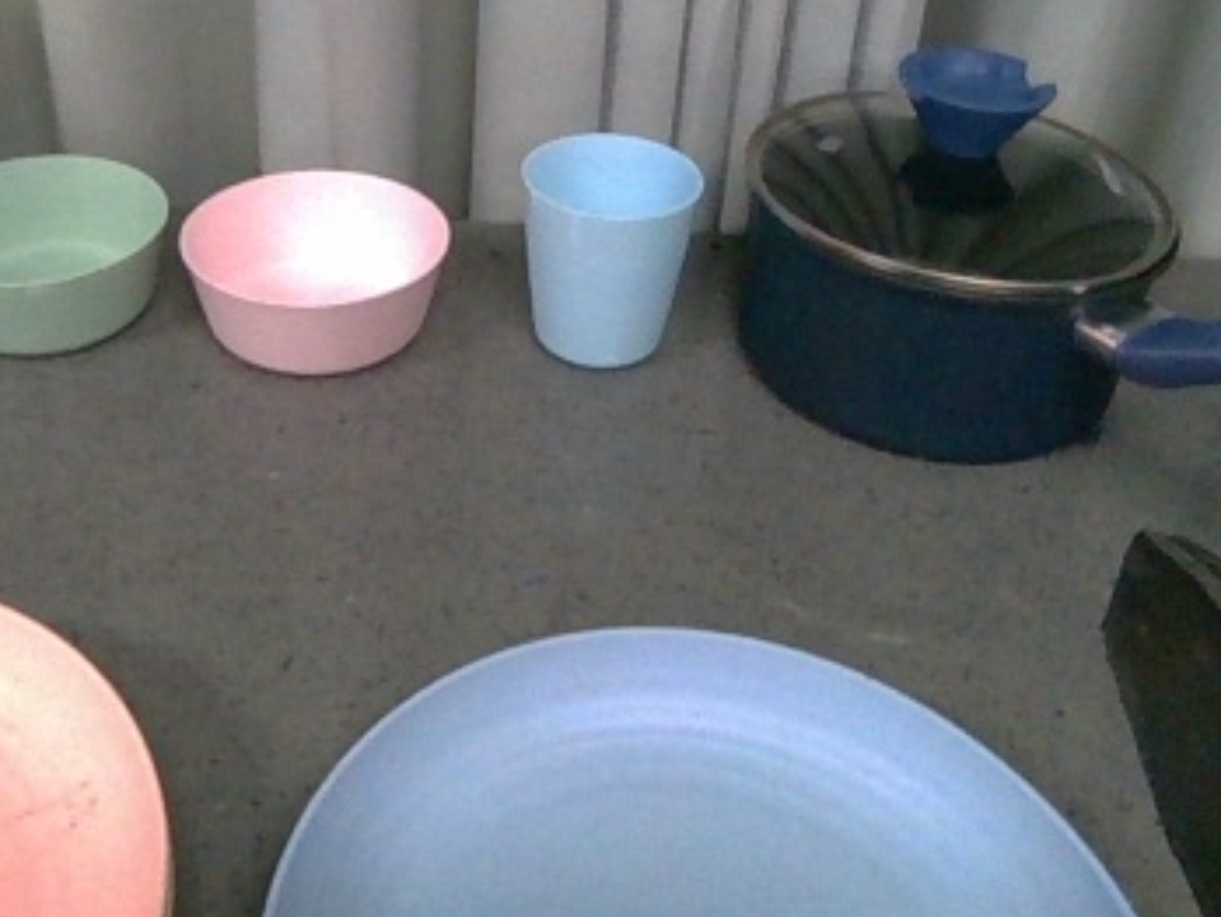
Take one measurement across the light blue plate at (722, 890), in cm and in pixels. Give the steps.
Real size ≈ 21.1 cm
Edges: (285, 854), (1093, 854)
Apparent size = 1093 − 285 = 808 px
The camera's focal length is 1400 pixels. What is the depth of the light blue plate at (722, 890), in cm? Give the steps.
Depth = focal length × real size / apparent size = 1400 × 21.1 / 808 = 36.6 cm
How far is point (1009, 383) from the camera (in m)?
0.523
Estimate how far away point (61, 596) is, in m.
0.482
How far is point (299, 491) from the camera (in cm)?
53.1
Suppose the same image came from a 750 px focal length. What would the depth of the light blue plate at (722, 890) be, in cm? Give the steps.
Depth = focal length × real size / apparent size = 750 × 21.1 / 808 = 19.6 cm
